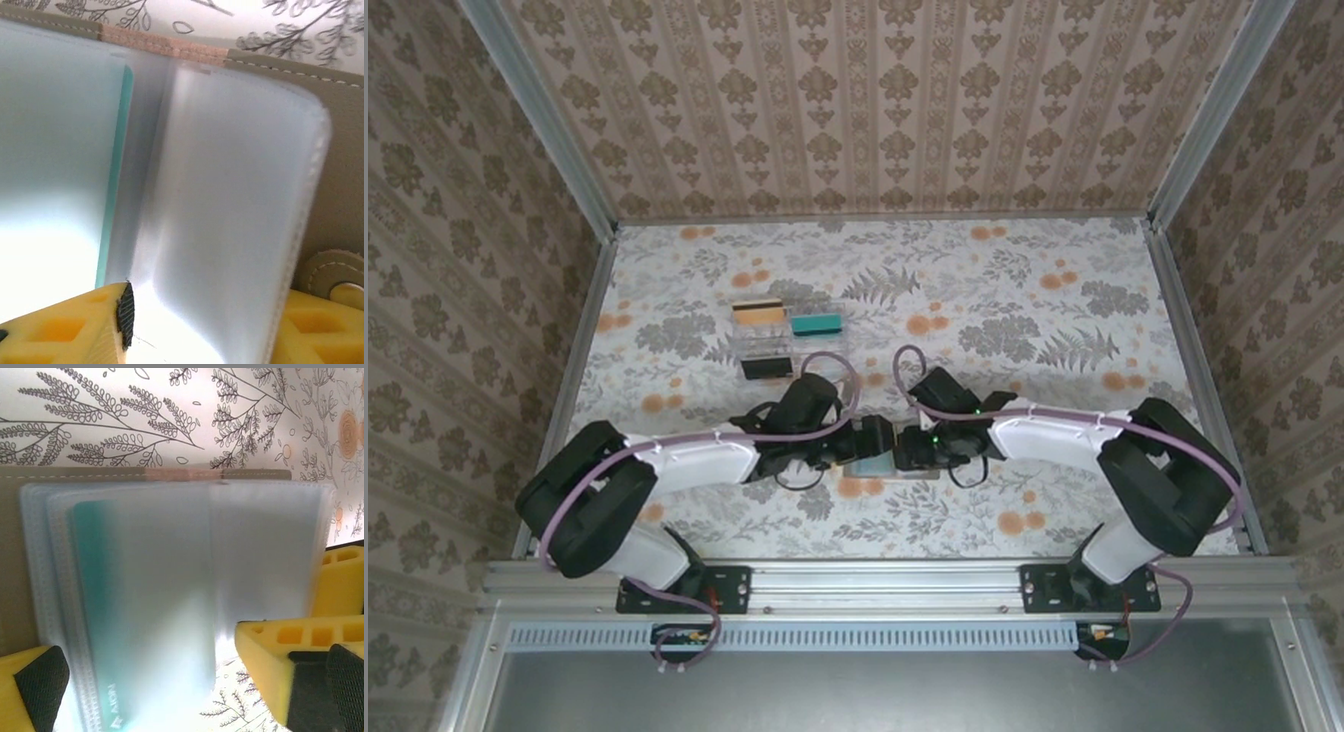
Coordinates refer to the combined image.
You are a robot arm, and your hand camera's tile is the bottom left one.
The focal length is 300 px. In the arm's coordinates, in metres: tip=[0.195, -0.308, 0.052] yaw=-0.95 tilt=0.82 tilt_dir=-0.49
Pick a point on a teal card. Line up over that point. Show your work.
Teal card: at (98, 618)
Going straight down, the gripper lands at: (142, 631)
Gap right in the image ≈ -0.017 m
Gap up in the image ≈ 0.009 m
Image right, in the arm's axes = (cos(yaw), sin(yaw)) = (cos(-0.95), sin(-0.95)) = (0.582, -0.813)
Image up, in the arm's axes = (-sin(yaw), cos(yaw)) = (0.813, 0.582)
Move = gap right * image right + gap up * image up = -0.017 * (0.582, -0.813) + 0.009 * (0.813, 0.582) = (-0.003, 0.019) m
Goal = tip + move = (0.195, -0.308) + (-0.003, 0.019) = (0.192, -0.289) m
Distance to move = sqrt((-0.003)^2 + 0.019^2) = 0.019 m
Lined up to begin with (within 0.02 m)? 0.019 < 0.02, so yes
